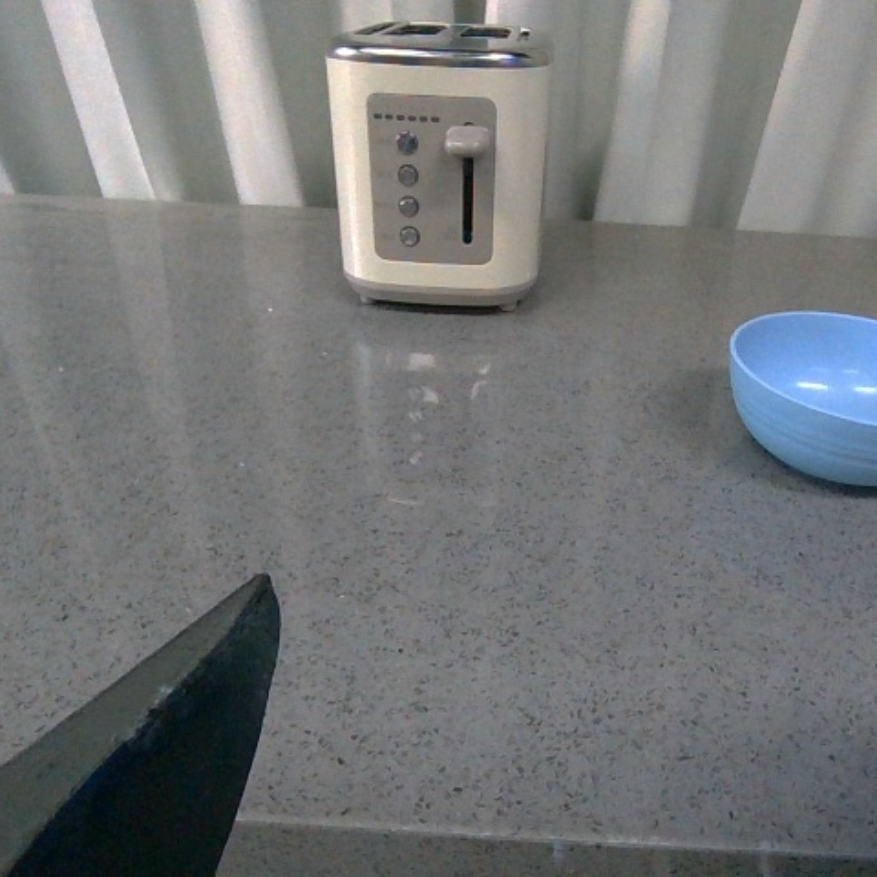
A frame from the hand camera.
To be in line with the blue bowl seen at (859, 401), the fingertips should slide 199mm to the right.
The blue bowl lies ahead of the gripper tips, along the gripper axis, by 307mm.
